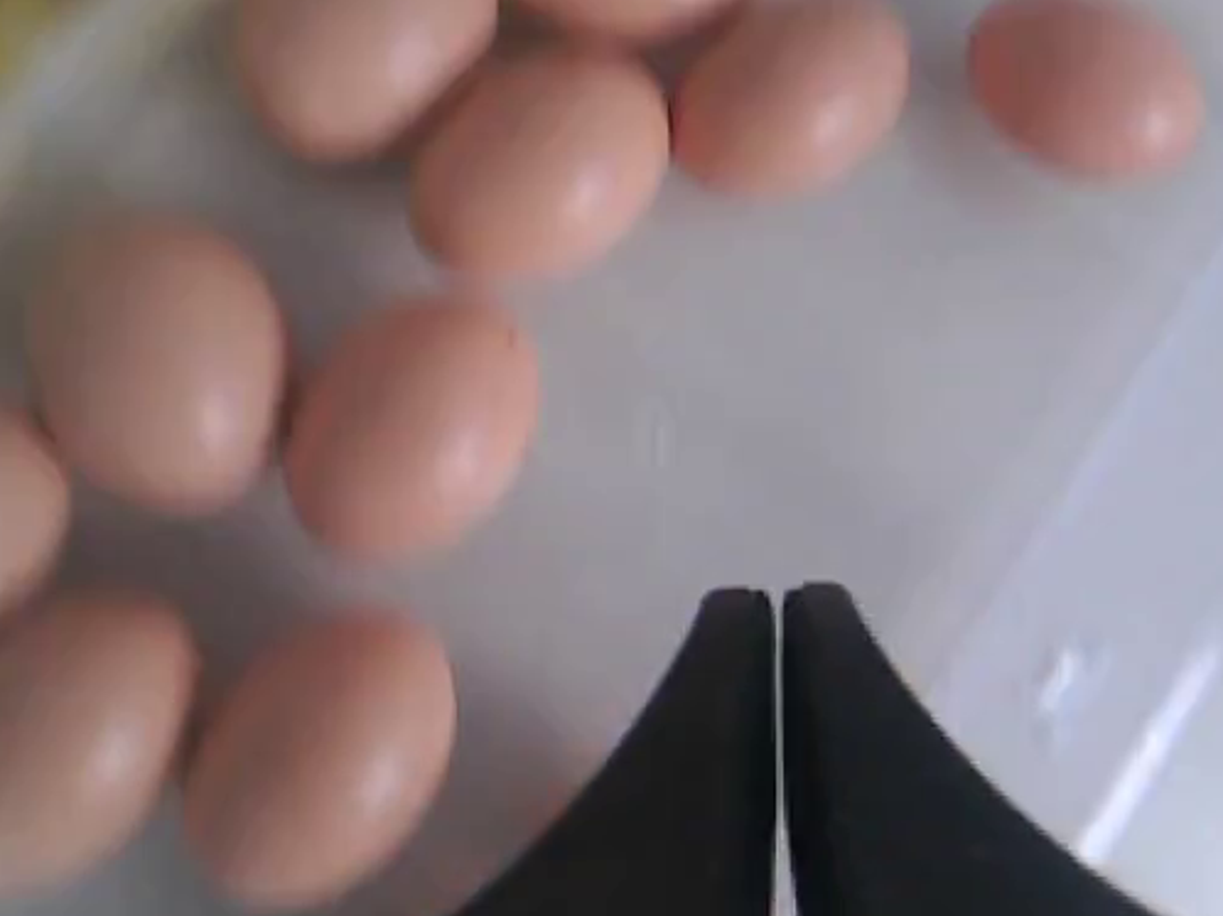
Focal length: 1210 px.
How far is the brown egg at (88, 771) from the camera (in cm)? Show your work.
Actual size ≈ 4.6 cm
Edges: (88, 595), (88, 870)
Apparent size = 870 - 595 = 275 px
Depth = focal length * actual size / apparent size = 1210 * 4.6 / 275 = 20.2 cm
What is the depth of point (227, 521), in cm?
24.6
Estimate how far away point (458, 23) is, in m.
0.222
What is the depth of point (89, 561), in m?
0.241
